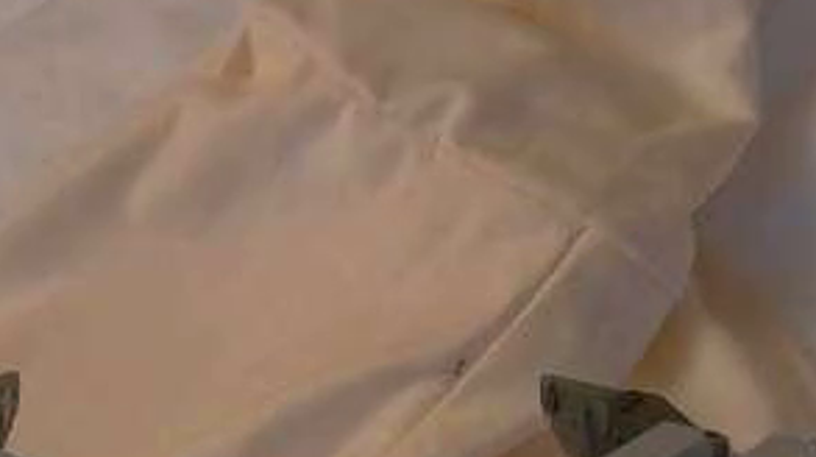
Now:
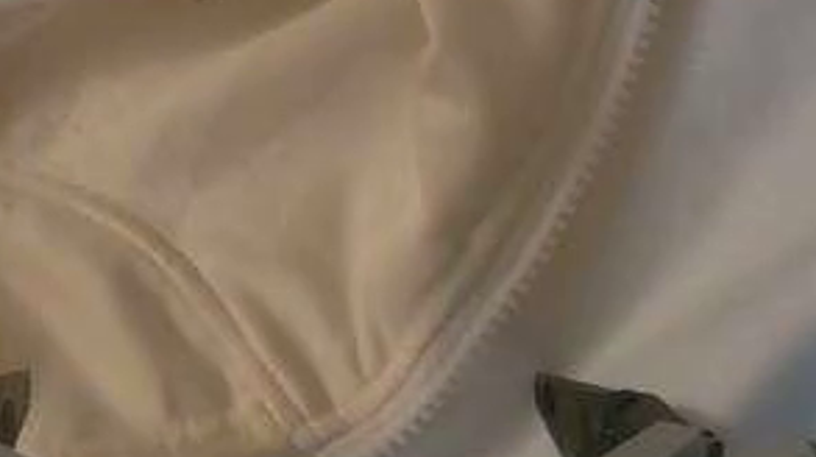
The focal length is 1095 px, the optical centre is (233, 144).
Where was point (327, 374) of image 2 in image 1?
out of view
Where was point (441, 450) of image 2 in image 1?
out of view
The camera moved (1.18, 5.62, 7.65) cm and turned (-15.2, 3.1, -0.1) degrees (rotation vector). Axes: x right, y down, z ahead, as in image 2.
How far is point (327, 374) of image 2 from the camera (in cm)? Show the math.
In image 1: out of view, so can't triangulate
Estimated depth ≈ 22.2 cm
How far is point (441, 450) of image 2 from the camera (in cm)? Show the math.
In image 1: out of view, so can't triangulate
Estimated depth ≈ 21.3 cm
